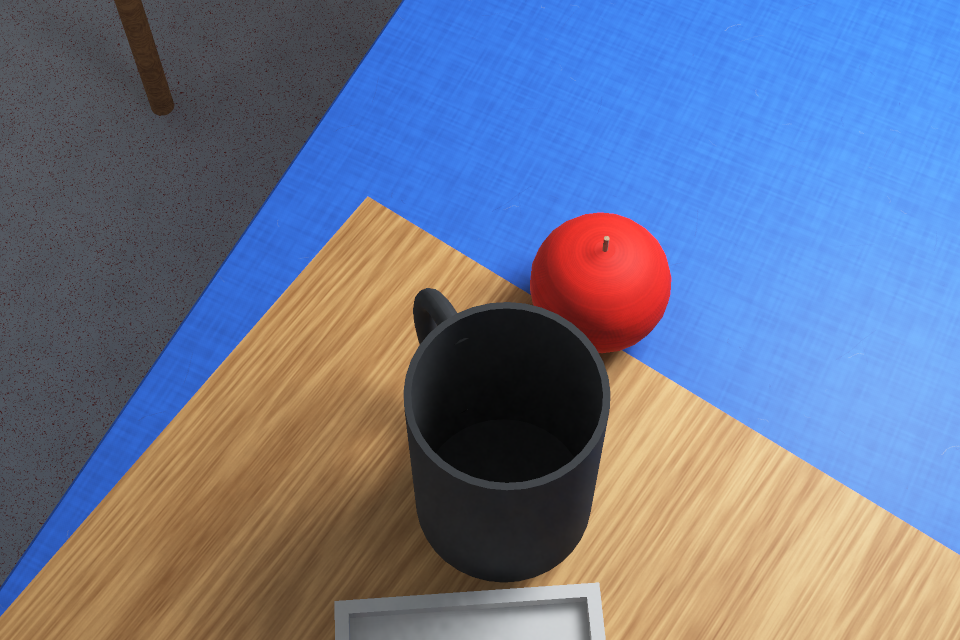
Prompt: Camera-to-point at x=612, y=447 range?
Response: 26.8 inches.

Prompt: Estimate the distance that separates the mug seen at x=503, y=427 and the point at x=50, y=75.
Response: 49.8 inches.

Prompt: I wonder if the mug seen at x=503, y=427 is further away from the camera than the point at x=239, y=12. Yes or no?
Response: No.

Prompt: Is the point at x=50, y=75 farther from the camera than the point at x=943, y=379? Yes or no?
Response: Yes.

Prompt: how far away is the point at x=493, y=475 from the camera in this shot
Response: 26.4 inches.

